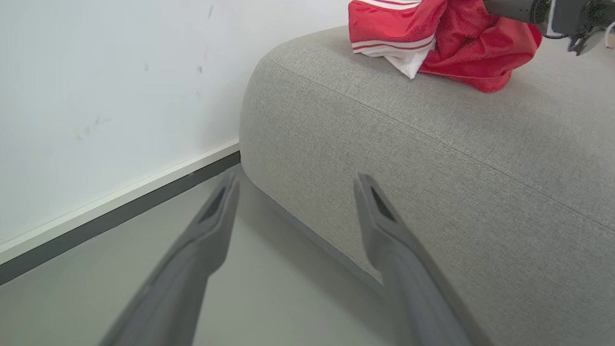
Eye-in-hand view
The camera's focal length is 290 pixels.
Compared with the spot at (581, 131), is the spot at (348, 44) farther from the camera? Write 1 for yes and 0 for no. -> 1
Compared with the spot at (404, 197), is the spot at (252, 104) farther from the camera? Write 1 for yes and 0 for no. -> 1
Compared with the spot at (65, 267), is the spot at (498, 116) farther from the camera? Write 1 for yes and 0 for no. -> 0
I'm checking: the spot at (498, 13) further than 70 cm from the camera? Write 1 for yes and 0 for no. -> 0
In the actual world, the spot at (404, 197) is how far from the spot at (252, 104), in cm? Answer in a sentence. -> From the spot at (404, 197) to the spot at (252, 104) it is 25.3 cm.
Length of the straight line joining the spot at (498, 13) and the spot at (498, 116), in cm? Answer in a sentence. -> In the real scene, the spot at (498, 13) and the spot at (498, 116) are separated by 10.9 cm, point to point.
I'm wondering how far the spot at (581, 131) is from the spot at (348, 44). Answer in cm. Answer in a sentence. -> The distance of the spot at (348, 44) from the spot at (581, 131) is about 29.5 cm.
